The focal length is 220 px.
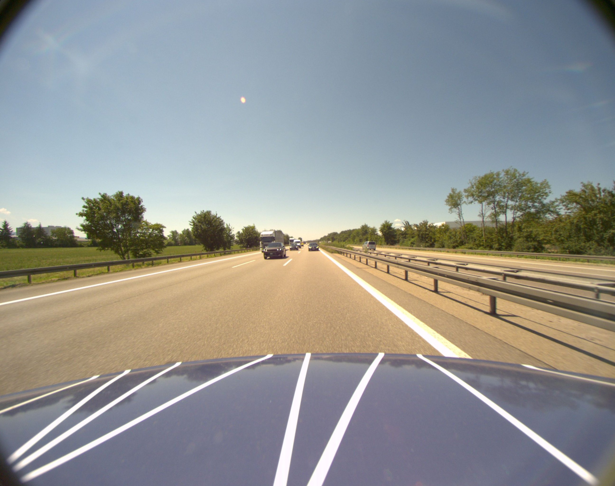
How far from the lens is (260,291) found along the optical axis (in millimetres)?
7549

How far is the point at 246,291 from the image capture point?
7.58 metres

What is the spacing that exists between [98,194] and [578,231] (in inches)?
1795

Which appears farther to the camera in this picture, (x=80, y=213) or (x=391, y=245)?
(x=391, y=245)

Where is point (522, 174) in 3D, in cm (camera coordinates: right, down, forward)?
(2777, -921, 2812)

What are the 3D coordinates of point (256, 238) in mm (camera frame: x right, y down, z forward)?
(-16265, -2198, 67280)

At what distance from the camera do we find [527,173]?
2791cm

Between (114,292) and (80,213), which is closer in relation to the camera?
(114,292)

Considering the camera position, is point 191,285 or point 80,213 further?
point 80,213

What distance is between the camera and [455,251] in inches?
1427

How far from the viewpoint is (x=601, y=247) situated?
1874 cm

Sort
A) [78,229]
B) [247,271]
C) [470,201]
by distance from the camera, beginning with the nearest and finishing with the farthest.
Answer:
[247,271], [78,229], [470,201]

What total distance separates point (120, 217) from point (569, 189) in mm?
43872

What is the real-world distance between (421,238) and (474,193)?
18.4 metres

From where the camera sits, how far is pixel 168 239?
26.7m

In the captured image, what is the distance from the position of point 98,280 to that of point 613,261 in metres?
34.0

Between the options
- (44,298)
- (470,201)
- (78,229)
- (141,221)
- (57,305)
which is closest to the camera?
(57,305)

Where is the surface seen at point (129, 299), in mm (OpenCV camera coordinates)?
(-5935, 1779, 7172)

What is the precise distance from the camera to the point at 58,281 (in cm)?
1112

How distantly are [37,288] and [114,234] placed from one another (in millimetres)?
12738

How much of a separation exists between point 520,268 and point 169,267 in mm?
25506

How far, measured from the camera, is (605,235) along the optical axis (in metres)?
18.6

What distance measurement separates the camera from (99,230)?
20262mm
